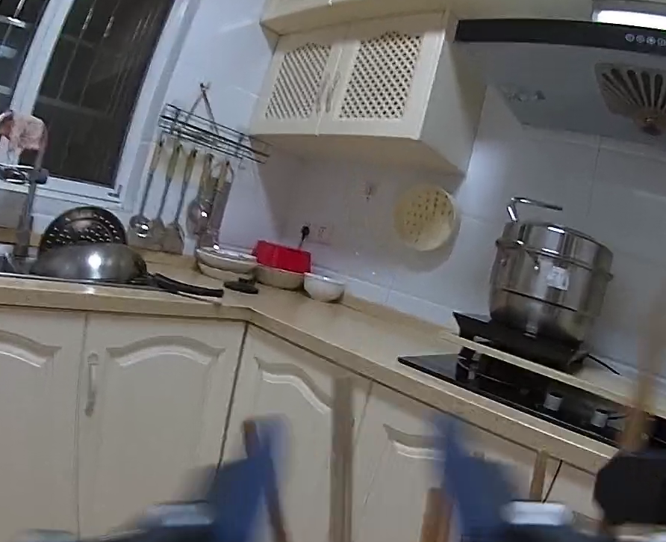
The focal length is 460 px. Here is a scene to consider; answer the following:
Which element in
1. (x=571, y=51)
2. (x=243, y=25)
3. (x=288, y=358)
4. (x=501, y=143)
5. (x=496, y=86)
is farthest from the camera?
(x=243, y=25)

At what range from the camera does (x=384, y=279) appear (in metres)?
1.60

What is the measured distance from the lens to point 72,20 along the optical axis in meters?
1.17

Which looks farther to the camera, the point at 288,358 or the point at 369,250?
the point at 369,250

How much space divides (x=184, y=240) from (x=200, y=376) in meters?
0.66

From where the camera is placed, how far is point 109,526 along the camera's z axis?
93.9cm

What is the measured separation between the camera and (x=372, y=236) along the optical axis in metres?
1.66

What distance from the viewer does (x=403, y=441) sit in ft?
2.75

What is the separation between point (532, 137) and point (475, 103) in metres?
0.22

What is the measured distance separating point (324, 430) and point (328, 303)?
724mm

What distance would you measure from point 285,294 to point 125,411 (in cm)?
74.4

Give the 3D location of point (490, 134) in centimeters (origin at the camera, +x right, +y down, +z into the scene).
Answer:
(51.0, -45.6, 140.2)

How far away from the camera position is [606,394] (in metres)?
0.72

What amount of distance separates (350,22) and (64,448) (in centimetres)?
152.2

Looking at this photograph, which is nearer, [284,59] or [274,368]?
[274,368]

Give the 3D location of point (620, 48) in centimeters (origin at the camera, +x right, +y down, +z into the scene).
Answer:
(56.2, -46.1, 71.1)

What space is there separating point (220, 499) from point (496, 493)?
0.06 metres

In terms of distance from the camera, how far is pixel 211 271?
5.005ft

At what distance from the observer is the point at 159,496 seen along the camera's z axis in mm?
1052

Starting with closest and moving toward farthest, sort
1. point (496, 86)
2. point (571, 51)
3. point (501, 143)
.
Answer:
1. point (571, 51)
2. point (496, 86)
3. point (501, 143)

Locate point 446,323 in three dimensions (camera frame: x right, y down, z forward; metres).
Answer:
(0.360, 0.164, 1.430)

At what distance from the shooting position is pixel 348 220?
1.73 meters

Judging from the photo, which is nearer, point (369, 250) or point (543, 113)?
point (543, 113)
